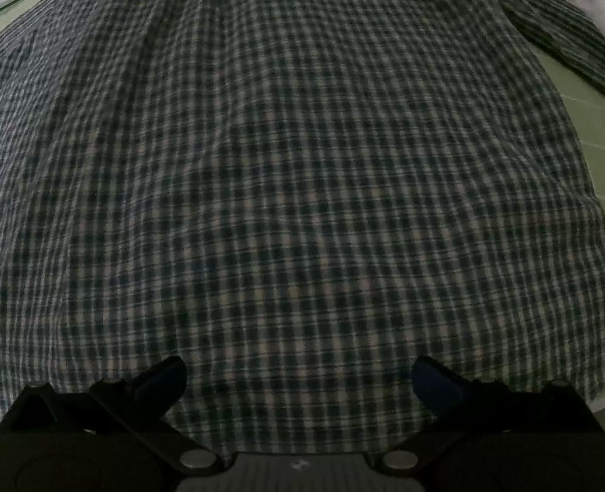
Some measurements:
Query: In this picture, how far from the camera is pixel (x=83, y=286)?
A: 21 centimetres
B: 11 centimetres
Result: A
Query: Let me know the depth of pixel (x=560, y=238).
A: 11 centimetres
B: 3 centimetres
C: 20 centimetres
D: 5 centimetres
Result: C
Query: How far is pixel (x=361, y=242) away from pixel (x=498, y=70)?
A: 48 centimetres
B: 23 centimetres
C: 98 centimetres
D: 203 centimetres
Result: B
